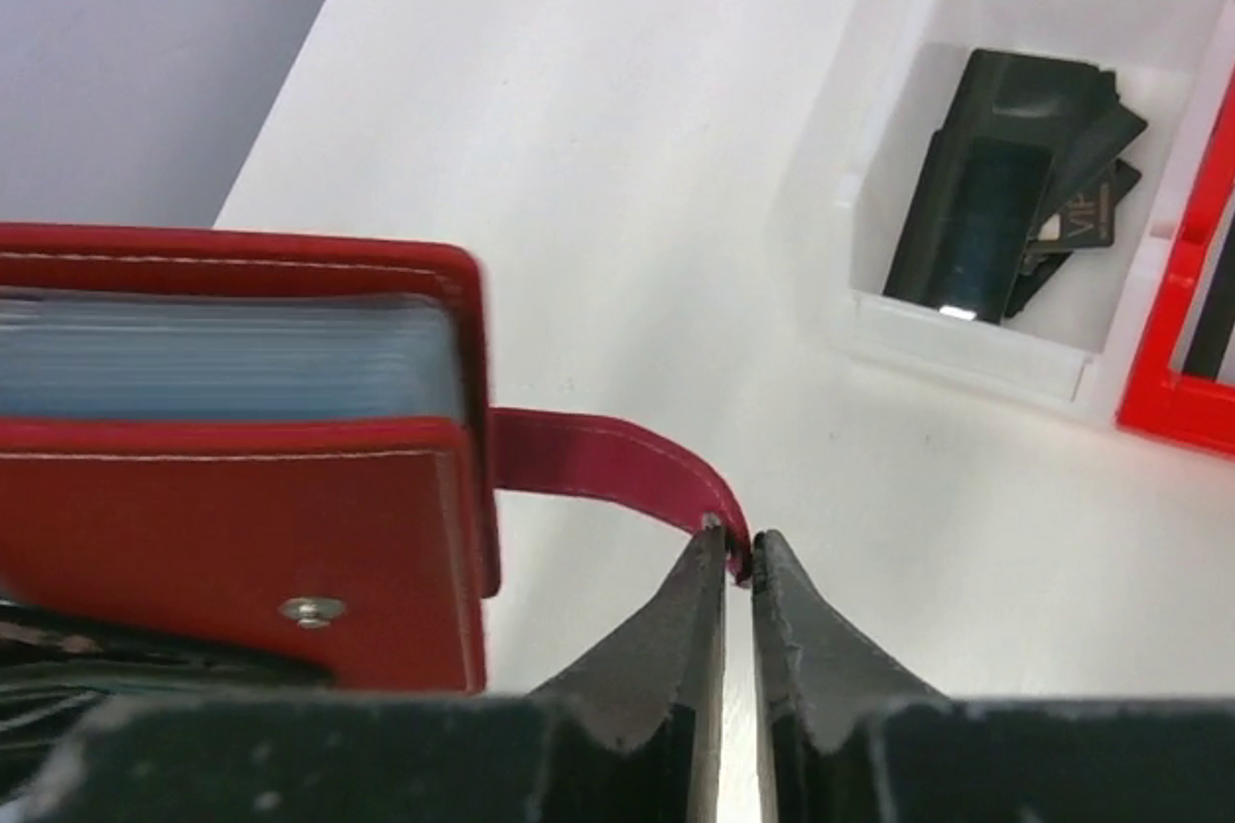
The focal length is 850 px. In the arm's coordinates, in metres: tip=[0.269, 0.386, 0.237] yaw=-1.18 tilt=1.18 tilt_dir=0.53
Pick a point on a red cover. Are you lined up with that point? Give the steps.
Red cover: pixel (150, 524)
Spot straight below the gripper: (912, 625)
Error right in the image ≈ -0.055 m
Error up in the image ≈ -0.004 m
Image right, in the arm's axes = (cos(yaw), sin(yaw)) = (cos(-1.18), sin(-1.18)) = (0.381, -0.925)
Image up, in the arm's axes = (-sin(yaw), cos(yaw)) = (0.925, 0.381)
Move = error right * image right + error up * image up = -0.055 * (0.381, -0.925) + (-0.004) * (0.925, 0.381) = (-0.025, 0.049) m
Goal = tip + move = (0.269, 0.386) + (-0.025, 0.049) = (0.244, 0.435) m
Distance to move = sqrt((-0.025)^2 + 0.049^2) = 0.055 m
Lined up (within 0.02 m)? 0.055 >= 0.02, so no
